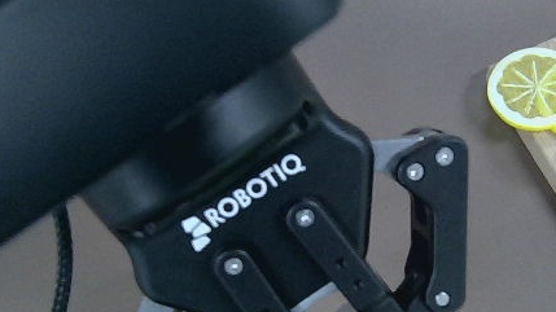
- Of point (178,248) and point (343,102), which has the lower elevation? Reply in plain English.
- Point (343,102) is lower.
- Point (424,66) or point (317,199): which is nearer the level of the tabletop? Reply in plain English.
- It's point (424,66).
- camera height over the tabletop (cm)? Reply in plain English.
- It's 36.0 cm up.
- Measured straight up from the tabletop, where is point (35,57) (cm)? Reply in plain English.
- It's 30.1 cm up.
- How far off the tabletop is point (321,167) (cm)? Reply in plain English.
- It's 20.6 cm up.
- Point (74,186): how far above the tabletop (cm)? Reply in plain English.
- It's 28.6 cm up.
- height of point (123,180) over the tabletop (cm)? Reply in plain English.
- It's 22.2 cm up.
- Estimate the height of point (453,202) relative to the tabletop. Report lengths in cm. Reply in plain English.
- Its height is 19.0 cm.
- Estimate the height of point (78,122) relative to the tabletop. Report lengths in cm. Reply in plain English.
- It's 29.3 cm up.
